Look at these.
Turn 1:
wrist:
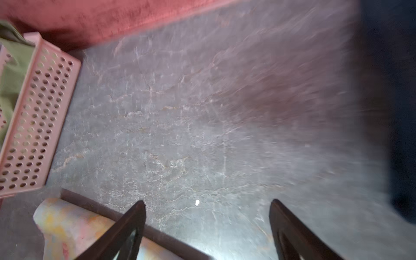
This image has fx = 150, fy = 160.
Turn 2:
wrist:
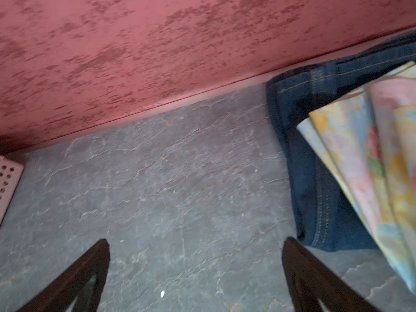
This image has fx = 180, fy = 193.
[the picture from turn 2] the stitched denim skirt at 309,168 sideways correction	right by 13.6cm
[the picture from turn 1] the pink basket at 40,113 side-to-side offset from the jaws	left by 36.8cm
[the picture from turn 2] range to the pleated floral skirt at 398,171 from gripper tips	20.9cm
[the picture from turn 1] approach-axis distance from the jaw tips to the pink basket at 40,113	24.9cm
